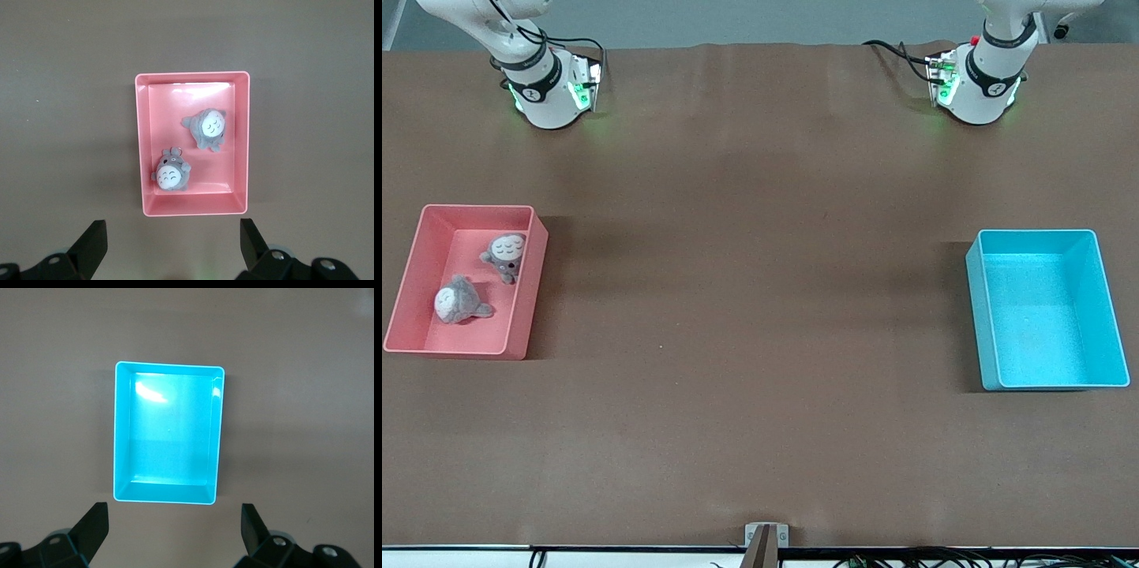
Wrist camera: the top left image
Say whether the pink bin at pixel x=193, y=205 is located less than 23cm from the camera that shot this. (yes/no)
No

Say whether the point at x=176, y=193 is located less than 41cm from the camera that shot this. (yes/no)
No

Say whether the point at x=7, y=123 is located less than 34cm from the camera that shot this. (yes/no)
No

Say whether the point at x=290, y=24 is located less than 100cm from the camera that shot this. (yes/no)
Yes

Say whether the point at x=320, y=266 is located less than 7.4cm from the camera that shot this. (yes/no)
No

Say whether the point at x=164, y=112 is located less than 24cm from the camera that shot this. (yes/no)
No

